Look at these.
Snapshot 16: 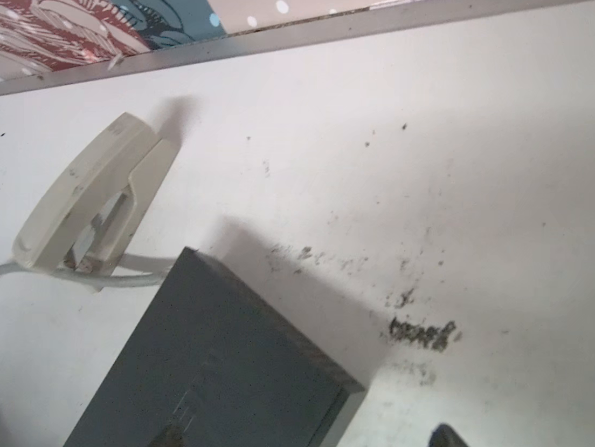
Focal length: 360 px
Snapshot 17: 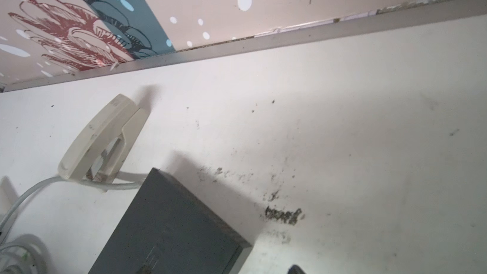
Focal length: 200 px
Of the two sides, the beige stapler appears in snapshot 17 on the left.
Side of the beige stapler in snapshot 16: left.
